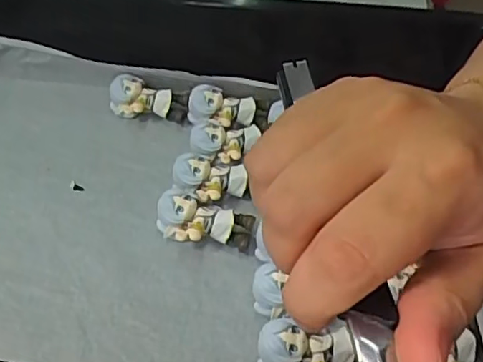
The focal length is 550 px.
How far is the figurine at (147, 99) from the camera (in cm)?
44.1
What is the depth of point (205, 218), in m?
0.350
